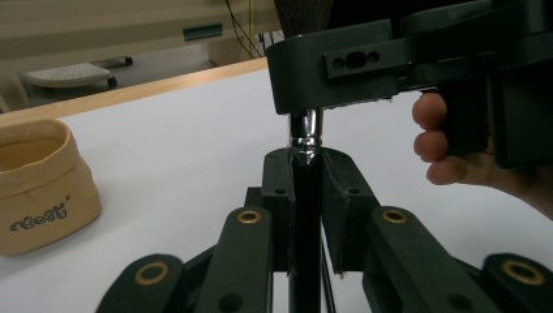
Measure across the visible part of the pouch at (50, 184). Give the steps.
Real size: about 9.7 cm
Opposite edges: (50, 120), (50, 243)
Size in pixels = 243 - 120 = 123 px
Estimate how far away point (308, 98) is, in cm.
7.7
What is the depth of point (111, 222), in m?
0.247
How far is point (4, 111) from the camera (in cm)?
115.3
